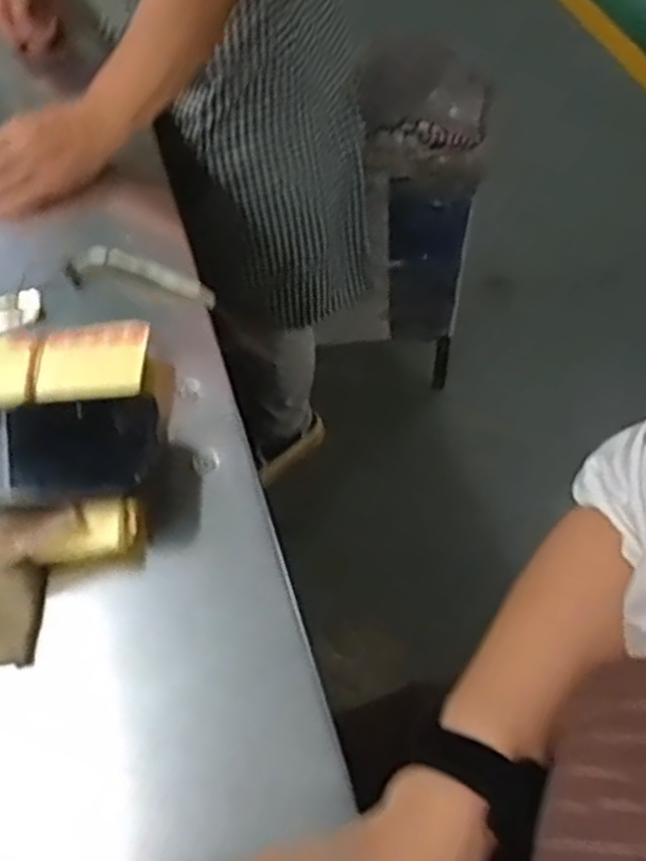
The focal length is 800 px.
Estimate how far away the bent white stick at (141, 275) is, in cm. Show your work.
Edge pixels: (62, 268), (212, 293)
Actual size ≈ 11.8 cm
Apparent size = √((212 - 62)² + (293 - 268)²) = 152 px
Depth = focal length · actual size / apparent size = 800 · 11.8 / 152 = 62.1 cm
